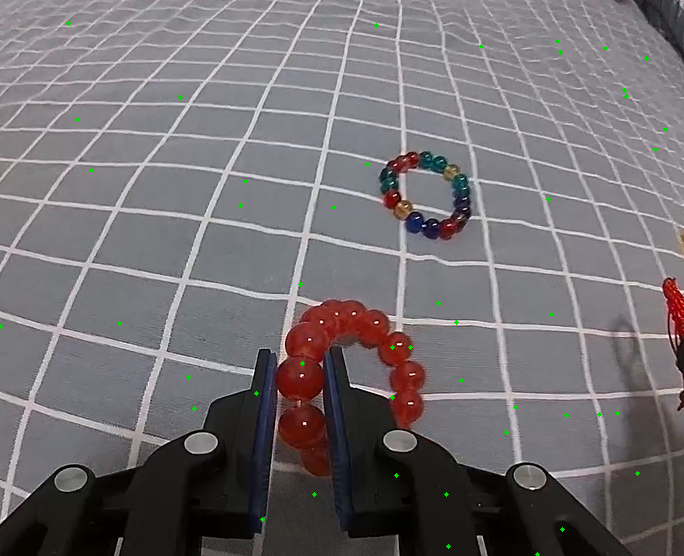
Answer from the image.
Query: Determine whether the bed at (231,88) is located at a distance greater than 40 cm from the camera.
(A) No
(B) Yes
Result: A
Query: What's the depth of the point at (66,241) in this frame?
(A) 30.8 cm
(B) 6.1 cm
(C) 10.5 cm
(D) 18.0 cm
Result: D
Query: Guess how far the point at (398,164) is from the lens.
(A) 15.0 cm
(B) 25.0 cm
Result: B
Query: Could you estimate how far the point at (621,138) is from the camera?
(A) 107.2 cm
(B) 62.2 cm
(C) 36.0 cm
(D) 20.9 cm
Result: C
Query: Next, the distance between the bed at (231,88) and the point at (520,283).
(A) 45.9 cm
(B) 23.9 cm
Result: B
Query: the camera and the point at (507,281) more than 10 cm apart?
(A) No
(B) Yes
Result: B
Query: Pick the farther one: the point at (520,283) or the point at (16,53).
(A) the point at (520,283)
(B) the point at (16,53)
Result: B
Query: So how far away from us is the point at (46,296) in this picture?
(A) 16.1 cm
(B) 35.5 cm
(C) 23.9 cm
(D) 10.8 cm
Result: A
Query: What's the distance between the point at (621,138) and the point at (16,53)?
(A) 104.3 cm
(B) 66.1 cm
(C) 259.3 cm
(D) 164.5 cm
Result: B
